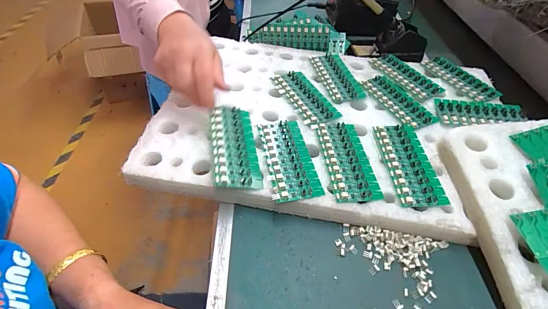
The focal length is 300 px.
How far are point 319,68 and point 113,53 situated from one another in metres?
1.235

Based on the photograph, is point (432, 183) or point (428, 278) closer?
point (428, 278)

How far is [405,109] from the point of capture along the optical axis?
485mm

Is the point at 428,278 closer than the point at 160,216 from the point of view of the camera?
Yes

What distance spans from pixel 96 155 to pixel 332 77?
135.4 cm

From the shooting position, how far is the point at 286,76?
1.758 feet

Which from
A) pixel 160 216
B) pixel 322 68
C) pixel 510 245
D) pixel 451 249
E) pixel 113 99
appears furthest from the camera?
pixel 113 99

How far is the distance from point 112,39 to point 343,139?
1.368 m

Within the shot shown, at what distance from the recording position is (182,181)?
0.378 metres

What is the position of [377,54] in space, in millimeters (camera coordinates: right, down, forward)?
(223, -215, 636)

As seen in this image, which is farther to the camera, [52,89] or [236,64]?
[52,89]

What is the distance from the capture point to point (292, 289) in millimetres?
328

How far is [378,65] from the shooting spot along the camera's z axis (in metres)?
0.574

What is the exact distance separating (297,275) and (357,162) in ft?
0.550

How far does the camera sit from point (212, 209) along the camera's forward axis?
123.8cm

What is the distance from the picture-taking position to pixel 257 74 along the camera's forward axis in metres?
0.542

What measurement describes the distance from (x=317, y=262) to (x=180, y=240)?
3.151ft

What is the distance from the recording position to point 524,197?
1.125 feet

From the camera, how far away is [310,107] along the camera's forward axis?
0.477m

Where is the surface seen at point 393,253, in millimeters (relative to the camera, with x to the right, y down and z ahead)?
(143, 119, 355)

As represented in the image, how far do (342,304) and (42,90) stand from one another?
2.226m

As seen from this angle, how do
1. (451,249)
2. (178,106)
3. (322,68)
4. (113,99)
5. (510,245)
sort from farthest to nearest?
(113,99)
(322,68)
(178,106)
(451,249)
(510,245)

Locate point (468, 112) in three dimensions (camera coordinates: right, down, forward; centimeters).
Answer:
(31.3, -6.7, 47.6)
